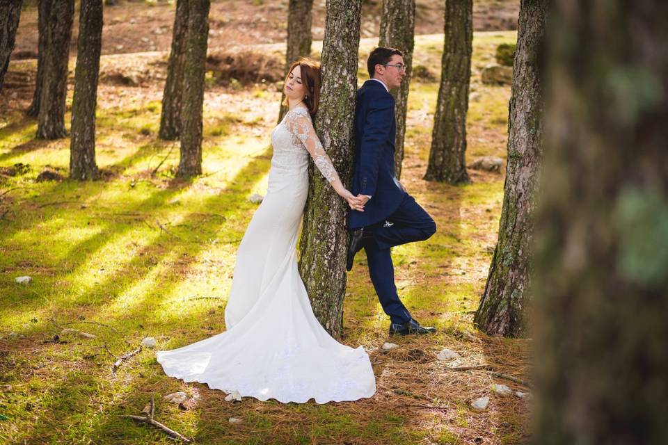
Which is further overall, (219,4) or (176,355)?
(219,4)

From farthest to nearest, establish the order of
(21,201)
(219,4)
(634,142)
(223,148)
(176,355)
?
1. (219,4)
2. (223,148)
3. (21,201)
4. (176,355)
5. (634,142)

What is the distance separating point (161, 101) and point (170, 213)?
881 centimetres

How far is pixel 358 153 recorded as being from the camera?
18.7 feet

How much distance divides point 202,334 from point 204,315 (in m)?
0.65

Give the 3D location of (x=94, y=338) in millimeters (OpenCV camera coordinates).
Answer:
(-2262, 1103, 5793)

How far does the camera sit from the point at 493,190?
43.7 feet

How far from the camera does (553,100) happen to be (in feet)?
5.03

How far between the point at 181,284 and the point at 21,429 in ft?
12.1

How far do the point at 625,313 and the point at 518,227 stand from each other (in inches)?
183

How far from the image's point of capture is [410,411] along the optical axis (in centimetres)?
460

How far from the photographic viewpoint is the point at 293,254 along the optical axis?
574cm

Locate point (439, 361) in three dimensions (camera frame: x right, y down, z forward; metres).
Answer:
(0.95, 1.25, 5.51)

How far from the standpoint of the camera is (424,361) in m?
5.50

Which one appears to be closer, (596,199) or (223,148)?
(596,199)

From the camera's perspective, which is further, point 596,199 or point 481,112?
point 481,112

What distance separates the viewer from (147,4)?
29.9 meters

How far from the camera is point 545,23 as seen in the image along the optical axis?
5.65 meters

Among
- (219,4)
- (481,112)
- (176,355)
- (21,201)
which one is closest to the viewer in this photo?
(176,355)

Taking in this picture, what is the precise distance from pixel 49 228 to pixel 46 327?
388 cm

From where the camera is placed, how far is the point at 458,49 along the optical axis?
13.4 metres

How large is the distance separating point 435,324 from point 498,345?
83 centimetres

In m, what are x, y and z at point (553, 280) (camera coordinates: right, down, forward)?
(0.55, 0.14, 1.52)
